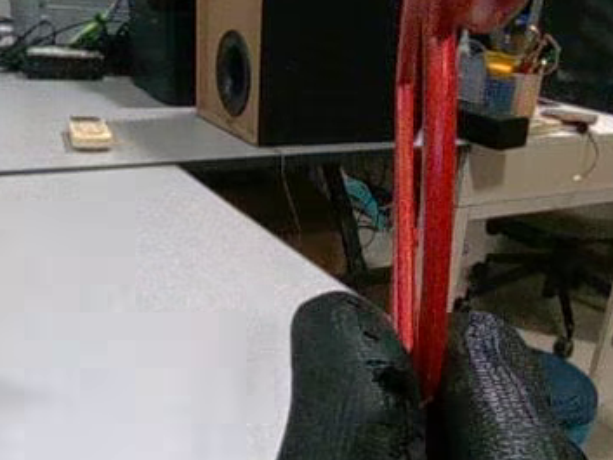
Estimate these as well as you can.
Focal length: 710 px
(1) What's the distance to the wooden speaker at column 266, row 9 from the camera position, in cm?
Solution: 87.8 centimetres.
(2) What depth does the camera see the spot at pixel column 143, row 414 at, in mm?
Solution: 367 millimetres.
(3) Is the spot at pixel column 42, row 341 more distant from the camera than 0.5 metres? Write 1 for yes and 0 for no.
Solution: 0
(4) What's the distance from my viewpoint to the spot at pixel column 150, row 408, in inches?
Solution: 14.6 inches.
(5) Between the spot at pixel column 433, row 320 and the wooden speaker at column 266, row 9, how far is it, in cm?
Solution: 84.8 centimetres.
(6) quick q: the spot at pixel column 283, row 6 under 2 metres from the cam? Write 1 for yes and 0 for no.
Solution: 1
